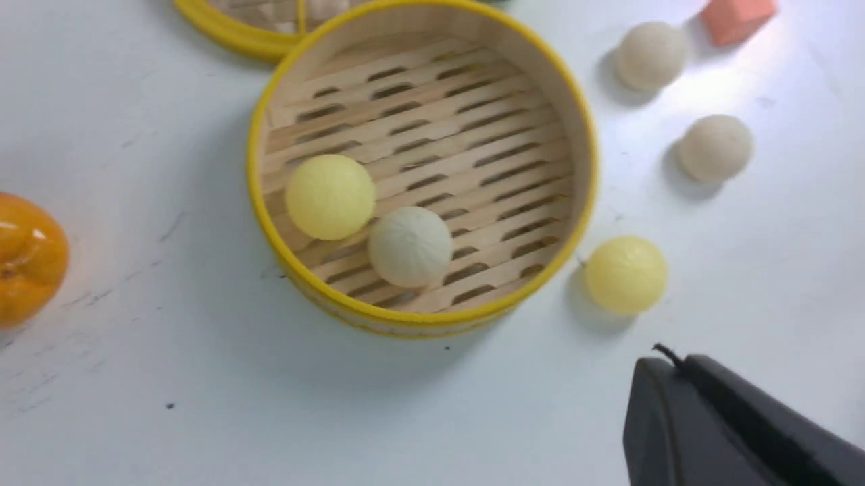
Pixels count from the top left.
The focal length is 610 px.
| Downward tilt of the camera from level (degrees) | 72 |
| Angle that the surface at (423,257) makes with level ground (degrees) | 28 |
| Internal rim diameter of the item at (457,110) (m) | 0.210 |
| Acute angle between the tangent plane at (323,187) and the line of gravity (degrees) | 87 |
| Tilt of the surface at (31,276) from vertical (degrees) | 31 |
